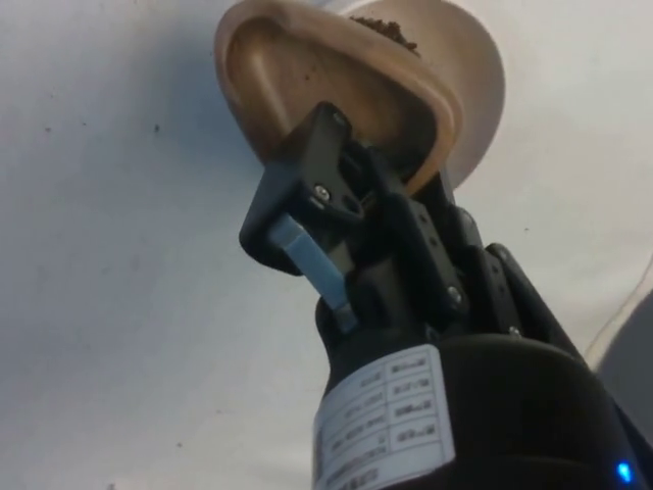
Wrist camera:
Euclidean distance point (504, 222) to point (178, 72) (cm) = 24.1
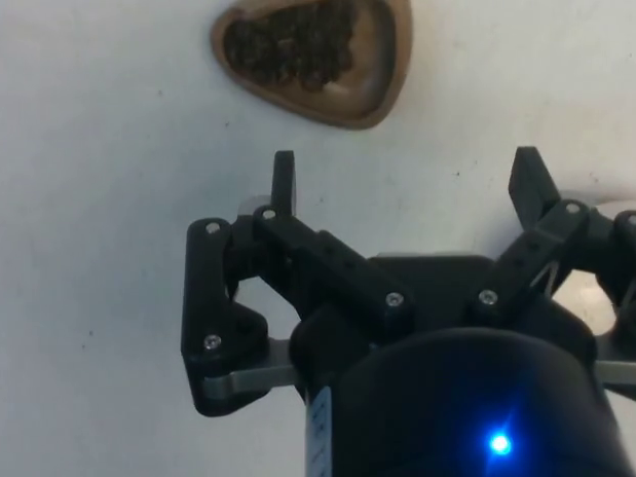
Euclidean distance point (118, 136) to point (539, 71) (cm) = 22.6
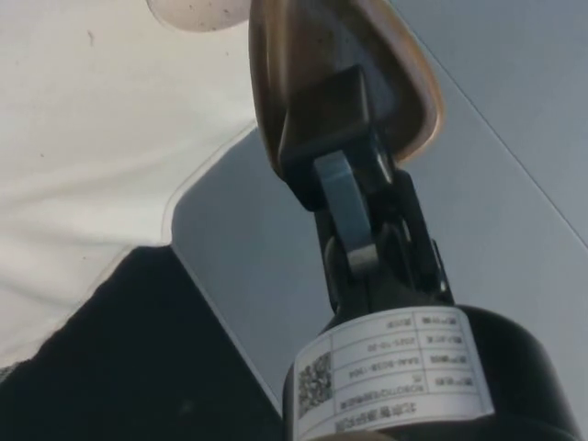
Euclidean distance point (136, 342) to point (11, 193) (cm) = 99.0
